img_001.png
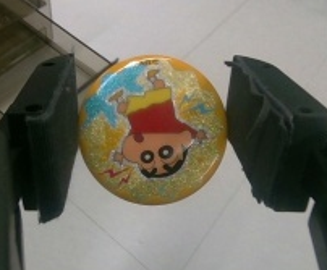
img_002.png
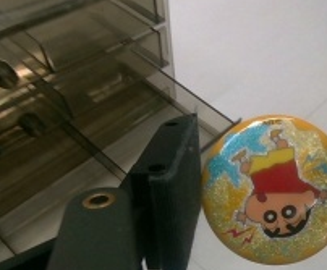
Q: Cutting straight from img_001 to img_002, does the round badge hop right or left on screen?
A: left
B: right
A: B
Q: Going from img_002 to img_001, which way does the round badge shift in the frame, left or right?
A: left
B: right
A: A
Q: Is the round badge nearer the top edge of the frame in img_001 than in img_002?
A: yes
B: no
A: A
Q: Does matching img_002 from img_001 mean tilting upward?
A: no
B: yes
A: B
